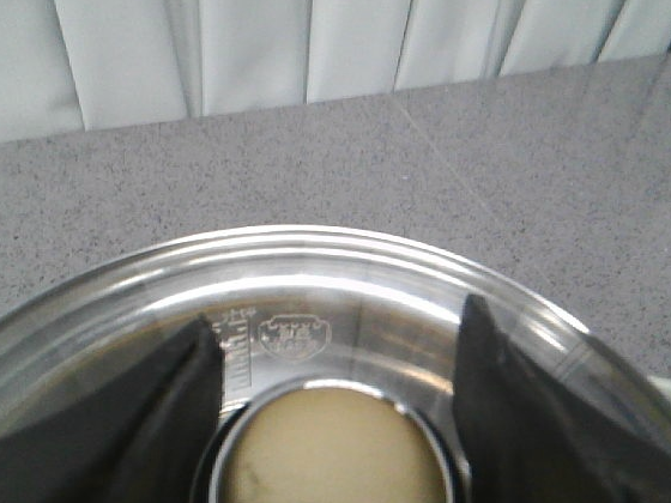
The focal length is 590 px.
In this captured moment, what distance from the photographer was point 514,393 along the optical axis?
3.68 inches

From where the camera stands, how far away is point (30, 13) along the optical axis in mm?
403

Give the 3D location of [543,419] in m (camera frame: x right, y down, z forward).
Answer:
(0.030, 0.024, 0.085)

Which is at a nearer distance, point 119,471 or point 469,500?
point 119,471

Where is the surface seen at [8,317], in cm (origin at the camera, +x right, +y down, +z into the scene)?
(-9.9, 2.0, 18.3)

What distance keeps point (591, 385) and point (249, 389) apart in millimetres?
125

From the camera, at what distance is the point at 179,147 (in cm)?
47.9

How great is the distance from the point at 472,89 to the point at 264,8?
0.773 ft

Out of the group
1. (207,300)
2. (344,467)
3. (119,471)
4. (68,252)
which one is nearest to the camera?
(119,471)

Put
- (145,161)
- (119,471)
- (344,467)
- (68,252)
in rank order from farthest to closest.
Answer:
(145,161) > (68,252) > (344,467) > (119,471)

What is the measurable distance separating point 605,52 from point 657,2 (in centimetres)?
6.9

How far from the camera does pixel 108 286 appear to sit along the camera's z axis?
0.199 meters

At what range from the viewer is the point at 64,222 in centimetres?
40.7

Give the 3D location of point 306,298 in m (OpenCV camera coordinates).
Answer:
(-0.011, 0.018, 0.221)

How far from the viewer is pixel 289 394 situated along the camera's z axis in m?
0.108

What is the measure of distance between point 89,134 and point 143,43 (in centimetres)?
8.9

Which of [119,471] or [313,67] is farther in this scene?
[313,67]

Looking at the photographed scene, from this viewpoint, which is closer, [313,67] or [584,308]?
[584,308]

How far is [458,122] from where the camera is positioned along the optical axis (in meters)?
0.546

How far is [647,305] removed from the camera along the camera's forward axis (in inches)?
15.65

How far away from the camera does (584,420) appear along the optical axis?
0.081 m

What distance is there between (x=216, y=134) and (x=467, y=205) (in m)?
0.217

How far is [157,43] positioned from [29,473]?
0.437m
